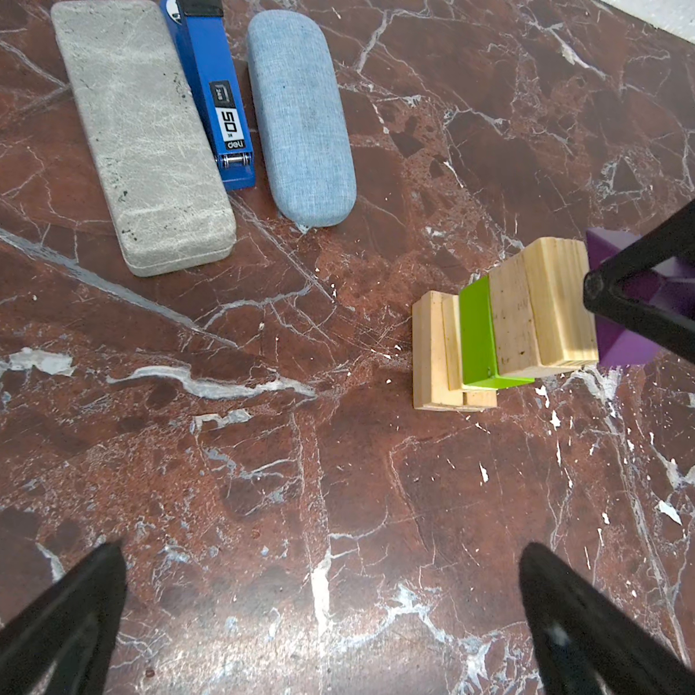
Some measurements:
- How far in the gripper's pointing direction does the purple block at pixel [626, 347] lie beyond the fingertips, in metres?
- The purple block at pixel [626, 347] is 0.088 m ahead.
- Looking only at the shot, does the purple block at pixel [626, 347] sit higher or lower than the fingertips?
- The purple block at pixel [626, 347] is higher in the shot.
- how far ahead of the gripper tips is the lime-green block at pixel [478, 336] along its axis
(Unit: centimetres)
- That'd be 15.5 cm.
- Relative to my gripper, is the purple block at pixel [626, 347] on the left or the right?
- Right for the purple block at pixel [626, 347].
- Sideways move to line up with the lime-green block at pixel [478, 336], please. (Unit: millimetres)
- Best guess: 96 mm to the right.
